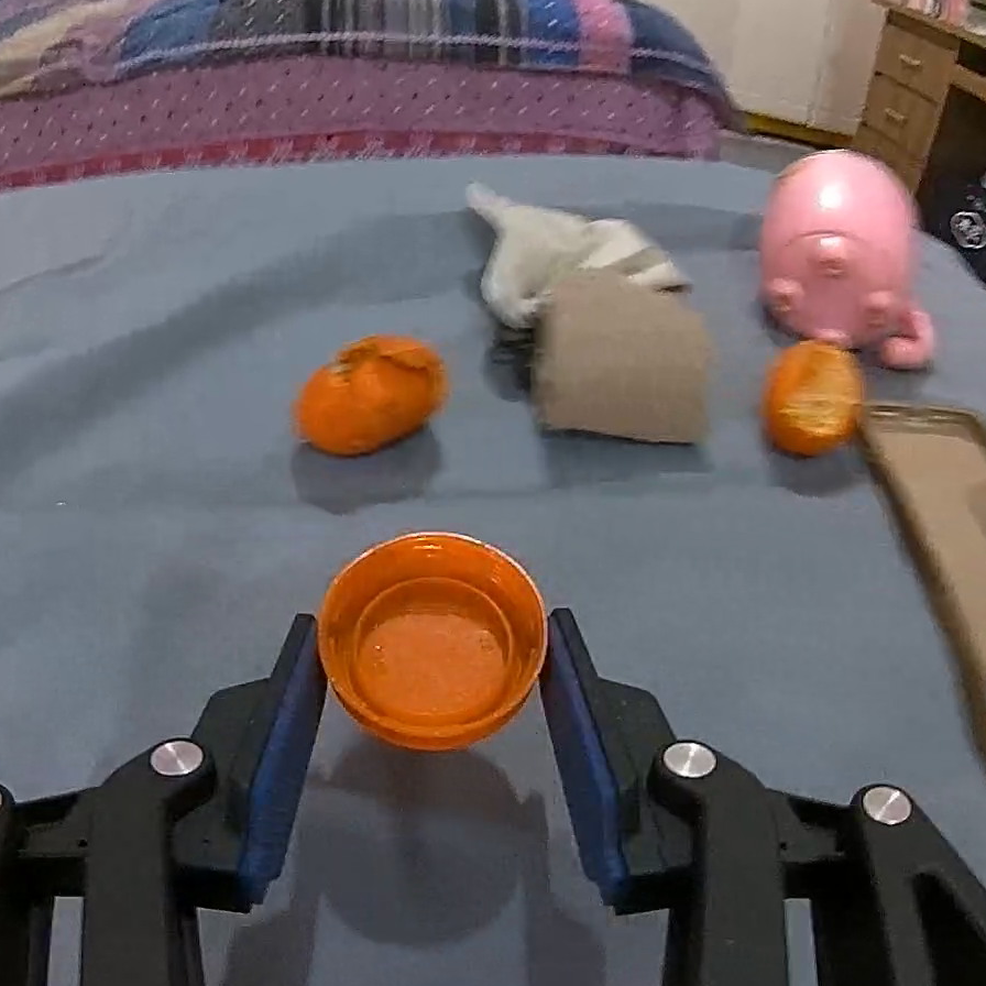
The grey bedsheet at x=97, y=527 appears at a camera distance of 17.7 cm.
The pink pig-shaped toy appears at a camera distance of 22.4 cm.
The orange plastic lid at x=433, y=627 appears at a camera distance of 11.8 cm.
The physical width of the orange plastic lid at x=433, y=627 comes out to 3.8 cm.
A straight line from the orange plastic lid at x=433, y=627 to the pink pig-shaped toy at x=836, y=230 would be 22.8 cm long.
